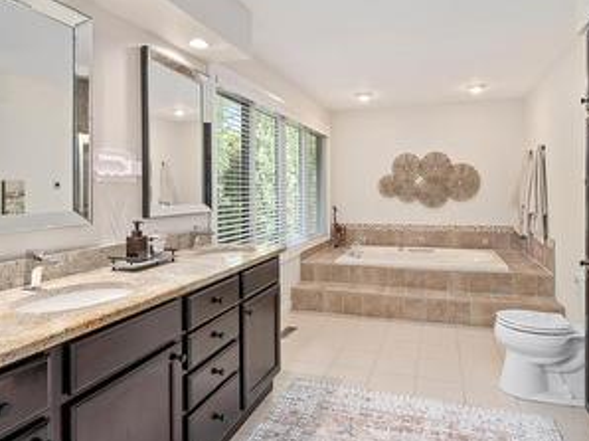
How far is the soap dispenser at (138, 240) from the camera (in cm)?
204.7
